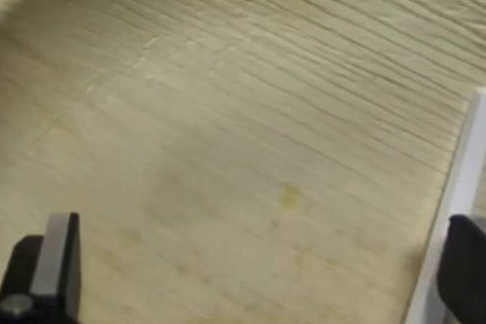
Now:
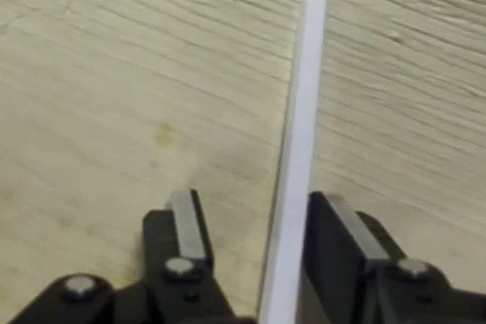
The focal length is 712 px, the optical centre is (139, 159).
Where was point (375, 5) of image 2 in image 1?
out of view
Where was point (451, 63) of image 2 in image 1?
out of view
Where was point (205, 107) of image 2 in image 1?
[333, 175]
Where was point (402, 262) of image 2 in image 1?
on the gripper
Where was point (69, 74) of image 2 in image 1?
[206, 130]
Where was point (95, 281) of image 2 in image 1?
on the gripper
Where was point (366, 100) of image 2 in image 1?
out of view
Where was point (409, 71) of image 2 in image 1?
out of view
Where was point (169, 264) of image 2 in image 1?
on the gripper
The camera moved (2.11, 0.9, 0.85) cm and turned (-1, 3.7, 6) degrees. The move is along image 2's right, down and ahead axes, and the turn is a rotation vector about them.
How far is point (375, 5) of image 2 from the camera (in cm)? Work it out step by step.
In image 1: out of view, so can't triangulate
Depth: about 16.8 cm
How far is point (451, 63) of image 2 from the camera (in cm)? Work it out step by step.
In image 1: out of view, so can't triangulate
Depth: about 17.0 cm
